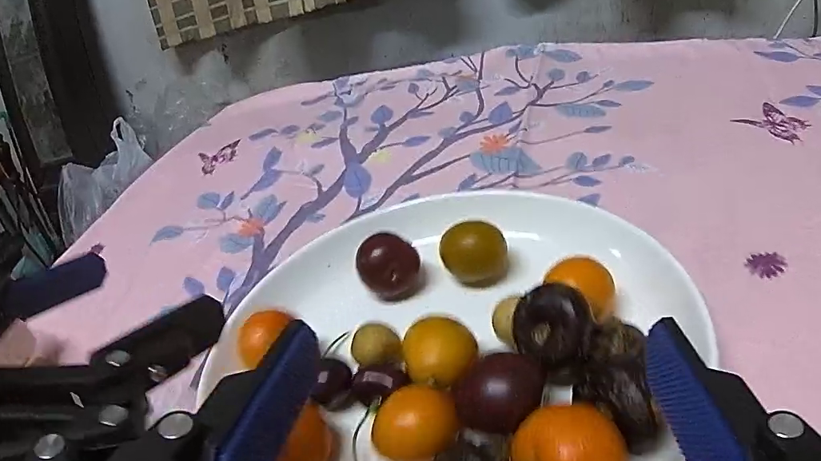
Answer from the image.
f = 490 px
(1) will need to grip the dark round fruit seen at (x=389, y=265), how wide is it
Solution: about 41 mm
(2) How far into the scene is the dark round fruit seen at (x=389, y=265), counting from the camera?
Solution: about 277 mm
